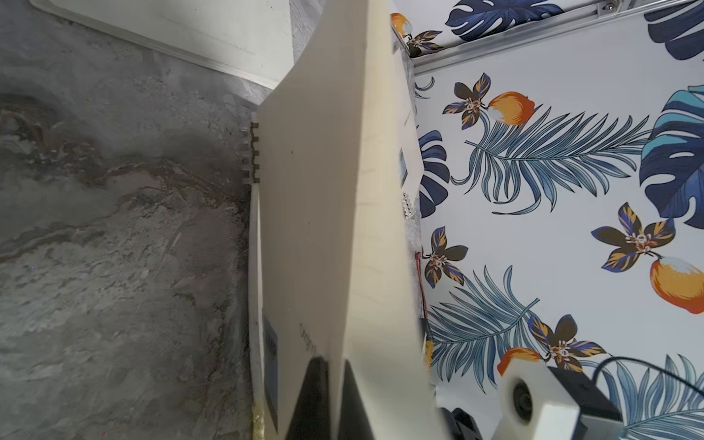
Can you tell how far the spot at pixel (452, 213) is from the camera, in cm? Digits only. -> 74.7
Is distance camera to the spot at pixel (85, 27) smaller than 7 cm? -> No.
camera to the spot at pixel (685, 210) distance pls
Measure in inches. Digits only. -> 22.2
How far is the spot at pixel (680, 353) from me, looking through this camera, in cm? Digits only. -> 56.5
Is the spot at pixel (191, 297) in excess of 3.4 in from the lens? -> Yes.
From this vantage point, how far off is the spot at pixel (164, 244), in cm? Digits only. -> 18.0
